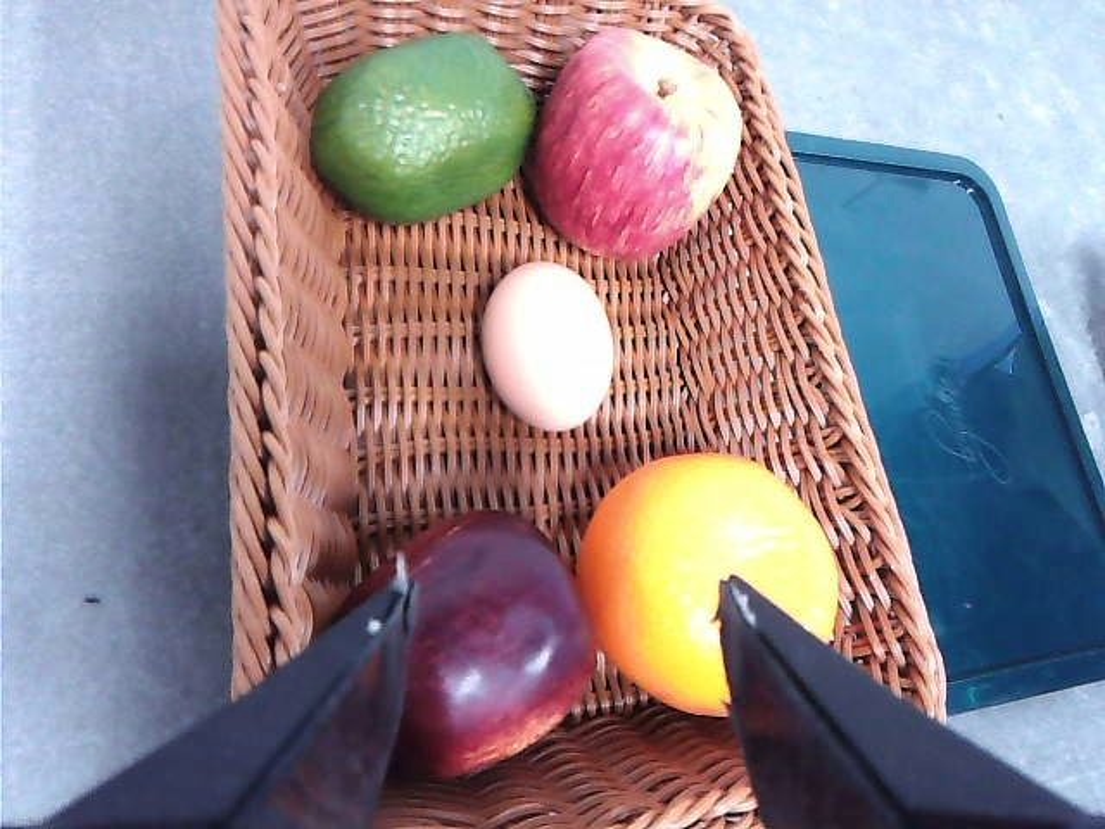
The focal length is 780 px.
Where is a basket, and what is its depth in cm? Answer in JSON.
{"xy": [373, 432], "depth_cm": 25.7}
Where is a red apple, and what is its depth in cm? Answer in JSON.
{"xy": [639, 130], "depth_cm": 25.7}
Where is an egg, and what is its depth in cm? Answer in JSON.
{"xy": [546, 337], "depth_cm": 25.5}
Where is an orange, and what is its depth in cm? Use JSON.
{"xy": [688, 522], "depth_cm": 22.3}
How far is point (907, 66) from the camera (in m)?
0.469
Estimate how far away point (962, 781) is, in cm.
7.4
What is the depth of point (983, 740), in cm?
31.9
